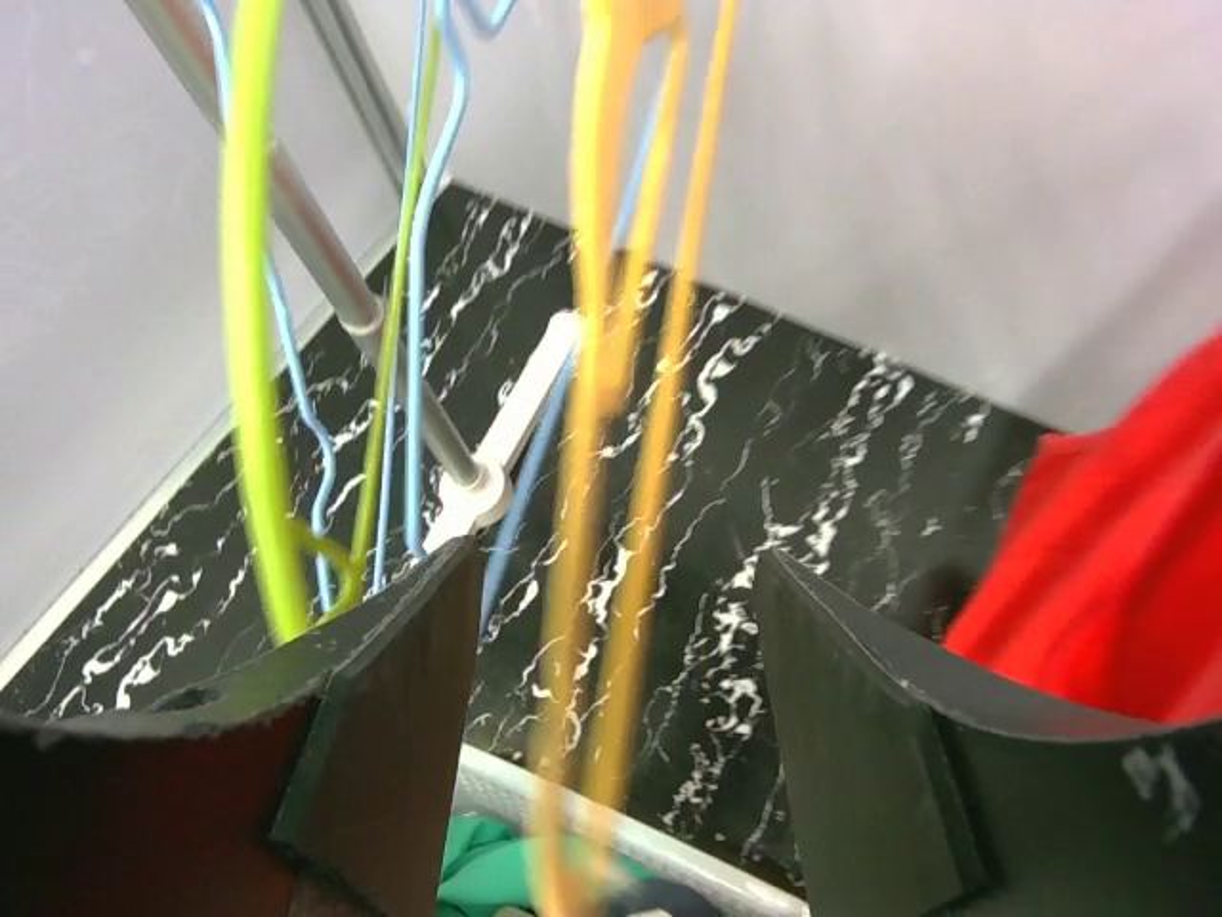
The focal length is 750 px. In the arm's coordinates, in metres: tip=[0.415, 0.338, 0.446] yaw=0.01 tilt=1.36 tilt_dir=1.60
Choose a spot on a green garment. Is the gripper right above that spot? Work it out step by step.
Green garment: pixel (489, 860)
Where the gripper would land: (693, 779)
Gap right in the image ~ -0.127 m
Gap up in the image ~ -0.051 m
Image right, in the arm's axes = (cos(yaw), sin(yaw)) = (cos(0.01), sin(0.01)) = (1.000, 0.010)
Image up, in the arm's axes = (-sin(yaw), cos(yaw)) = (-0.010, 1.000)
Move = gap right * image right + gap up * image up = -0.127 * (1.000, 0.010) + (-0.051) * (-0.010, 1.000) = (-0.126, -0.052) m
New position = tip + move = (0.415, 0.338) + (-0.126, -0.052) = (0.289, 0.286) m
Distance to move = sqrt((-0.126)**2 + (-0.052)**2) = 0.136 m
Lined up (within 0.02 m)? 0.136 >= 0.02, so no
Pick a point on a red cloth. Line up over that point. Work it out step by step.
Red cloth: pixel (1096, 606)
Where the gripper would land: (693, 779)
Gap right in the image ~ 0.192 m
Gap up in the image ~ 0.046 m
Image right, in the arm's axes = (cos(yaw), sin(yaw)) = (cos(0.01), sin(0.01)) = (1.000, 0.010)
Image up, in the arm's axes = (-sin(yaw), cos(yaw)) = (-0.010, 1.000)
Move = gap right * image right + gap up * image up = 0.192 * (1.000, 0.010) + 0.046 * (-0.010, 1.000) = (0.192, 0.048) m
New position = tip + move = (0.415, 0.338) + (0.192, 0.048) = (0.607, 0.386) m
Distance to move = sqrt(0.192**2 + 0.048**2) = 0.198 m
Lined up to begin with (within 0.02 m)? 0.198 >= 0.02, so no
